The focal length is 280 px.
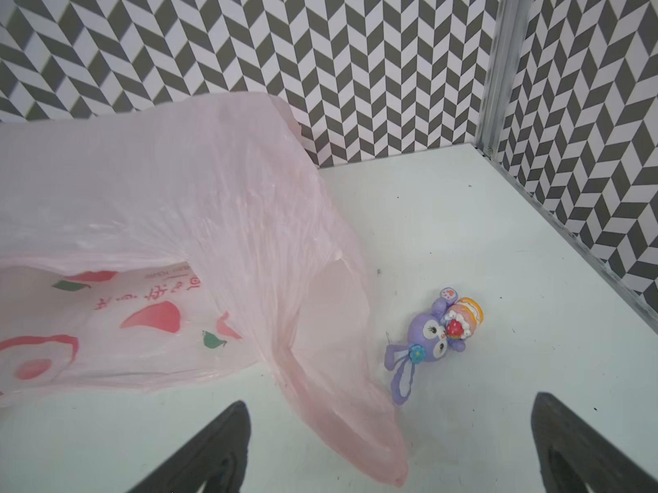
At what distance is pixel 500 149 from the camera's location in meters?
0.440

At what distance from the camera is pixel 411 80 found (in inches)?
16.33

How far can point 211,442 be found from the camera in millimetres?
78

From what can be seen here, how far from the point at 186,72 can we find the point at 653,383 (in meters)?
0.562

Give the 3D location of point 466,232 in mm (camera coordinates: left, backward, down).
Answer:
(-164, -307, -15)

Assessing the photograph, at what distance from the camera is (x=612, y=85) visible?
0.823ft

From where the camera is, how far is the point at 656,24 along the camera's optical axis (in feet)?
0.674

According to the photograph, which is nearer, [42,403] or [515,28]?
[42,403]

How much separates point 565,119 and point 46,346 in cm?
59.6

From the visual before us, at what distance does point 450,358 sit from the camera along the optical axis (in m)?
0.210

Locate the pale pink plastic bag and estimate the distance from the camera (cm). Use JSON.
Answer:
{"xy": [172, 192], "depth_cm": 16.5}

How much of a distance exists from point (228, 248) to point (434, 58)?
419 millimetres

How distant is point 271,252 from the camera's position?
0.152 m

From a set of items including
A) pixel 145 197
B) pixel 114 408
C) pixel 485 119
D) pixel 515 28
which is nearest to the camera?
pixel 145 197

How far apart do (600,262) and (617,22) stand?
0.242 m

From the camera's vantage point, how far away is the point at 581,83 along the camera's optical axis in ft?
0.927

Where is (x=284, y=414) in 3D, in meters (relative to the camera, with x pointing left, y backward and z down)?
(0.031, -0.207, 0.116)

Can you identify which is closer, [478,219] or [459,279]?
[459,279]
